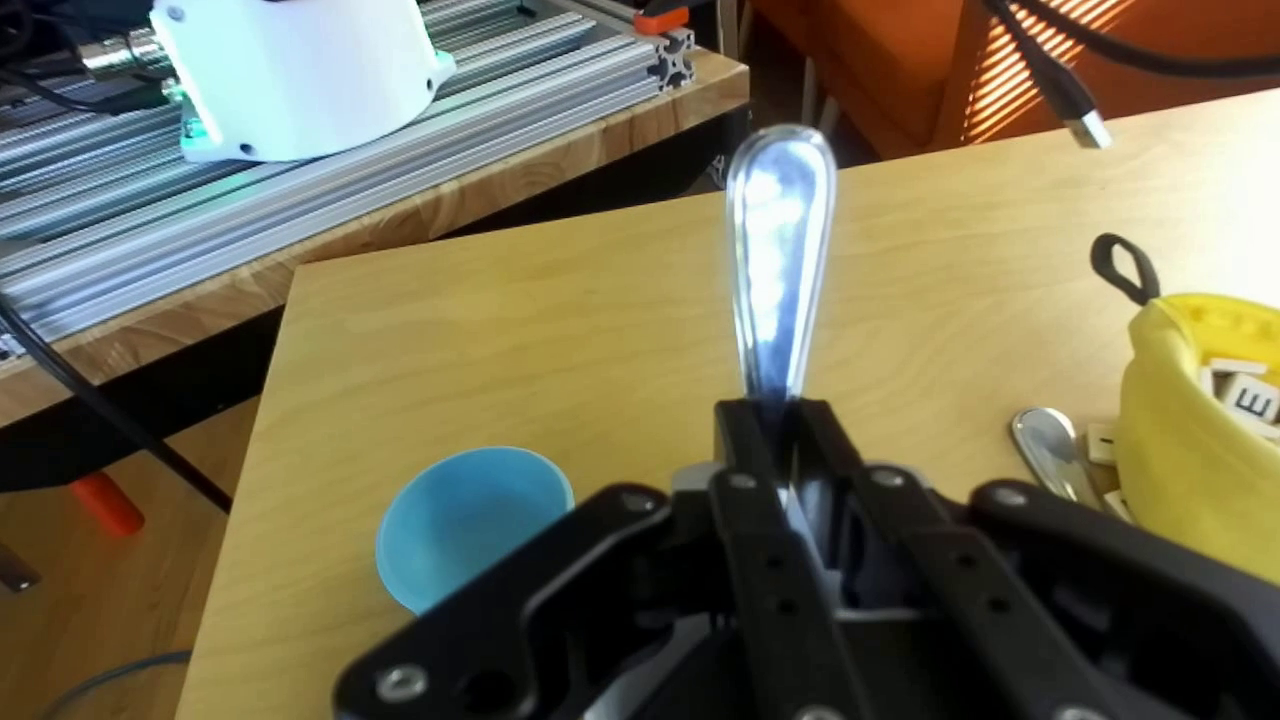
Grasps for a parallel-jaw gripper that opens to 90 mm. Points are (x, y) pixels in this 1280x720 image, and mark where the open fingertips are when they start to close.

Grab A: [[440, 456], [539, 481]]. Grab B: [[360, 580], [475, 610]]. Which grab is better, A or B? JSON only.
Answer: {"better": "B", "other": "finger_hits_object"}

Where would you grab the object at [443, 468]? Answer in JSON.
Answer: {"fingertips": [[394, 651], [602, 510]]}

